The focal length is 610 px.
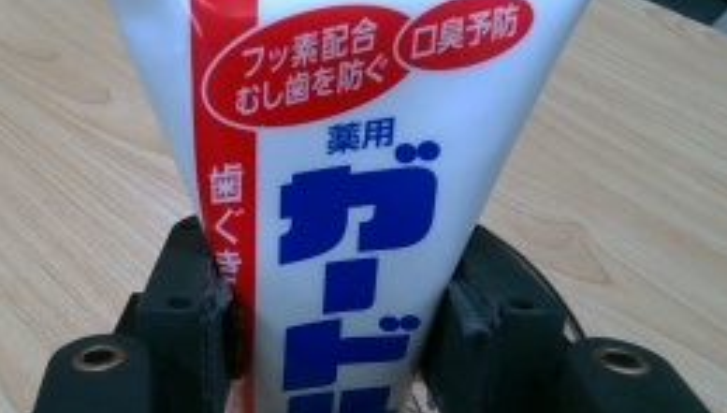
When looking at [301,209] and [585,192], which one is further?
[585,192]

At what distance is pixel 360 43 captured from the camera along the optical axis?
63 millimetres

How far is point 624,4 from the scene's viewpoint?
1.131 feet

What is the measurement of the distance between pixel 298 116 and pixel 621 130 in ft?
0.824

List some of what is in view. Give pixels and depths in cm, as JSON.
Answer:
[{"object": "toothpaste tube", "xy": [341, 184], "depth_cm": 7.2}]

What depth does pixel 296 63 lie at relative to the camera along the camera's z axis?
6.3 cm

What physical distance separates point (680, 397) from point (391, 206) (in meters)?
0.037

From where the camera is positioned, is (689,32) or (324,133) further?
(689,32)

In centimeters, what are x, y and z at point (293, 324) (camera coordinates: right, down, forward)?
(-0.9, 1.6, 8.1)

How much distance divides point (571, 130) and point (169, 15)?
24.9cm

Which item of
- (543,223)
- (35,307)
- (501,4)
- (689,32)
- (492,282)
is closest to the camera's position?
(501,4)

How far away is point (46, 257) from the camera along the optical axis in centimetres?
21.6

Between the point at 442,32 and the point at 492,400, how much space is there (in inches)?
1.79

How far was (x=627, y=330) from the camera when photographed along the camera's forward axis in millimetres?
226

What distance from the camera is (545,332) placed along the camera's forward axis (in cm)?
7.8

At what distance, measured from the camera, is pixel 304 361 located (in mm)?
84

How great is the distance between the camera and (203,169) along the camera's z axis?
2.73 inches

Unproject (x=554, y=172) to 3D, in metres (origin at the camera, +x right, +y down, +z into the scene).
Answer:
(0.078, -0.014, 0.267)
